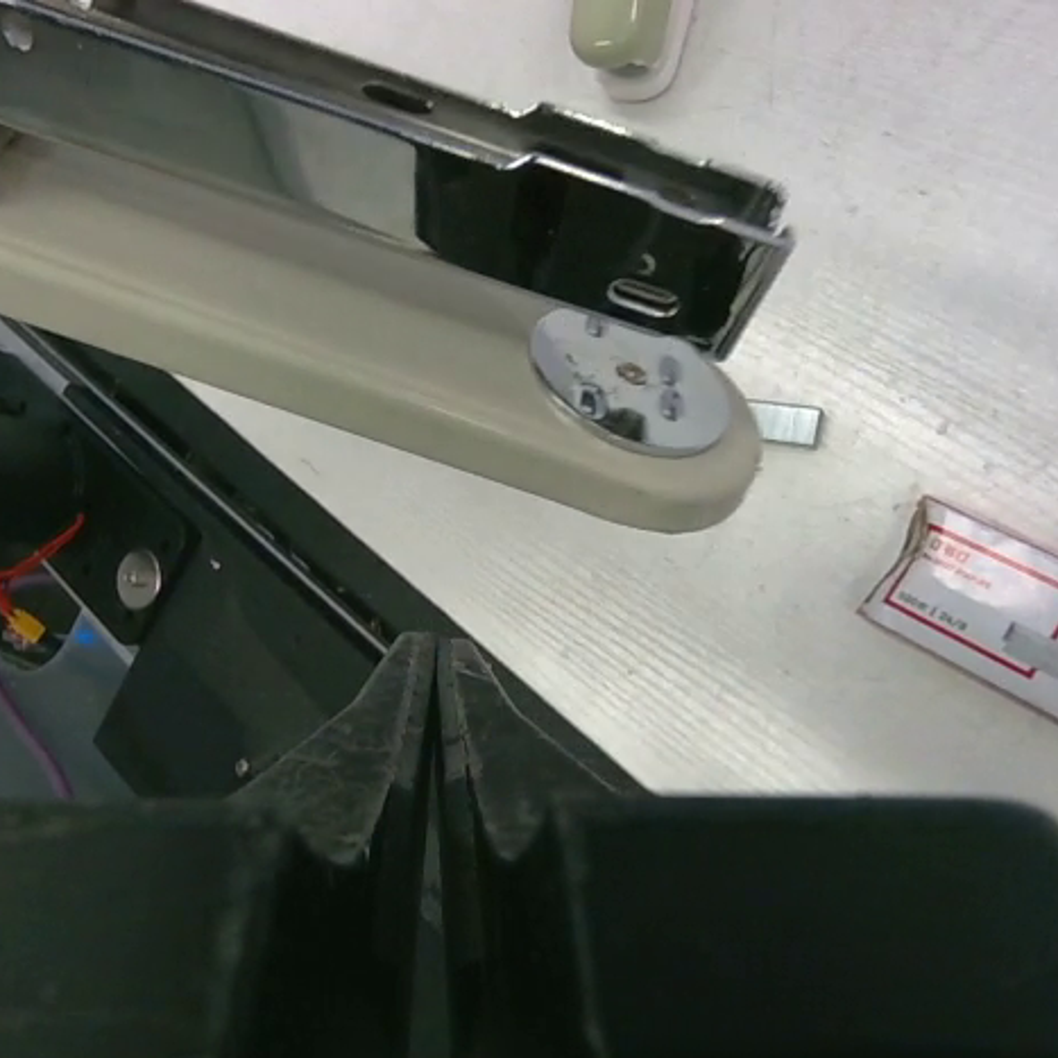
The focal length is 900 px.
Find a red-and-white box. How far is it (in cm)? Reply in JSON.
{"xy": [982, 599], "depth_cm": 24.6}
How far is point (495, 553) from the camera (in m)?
0.340
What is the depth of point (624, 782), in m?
0.307
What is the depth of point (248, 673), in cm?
39.5
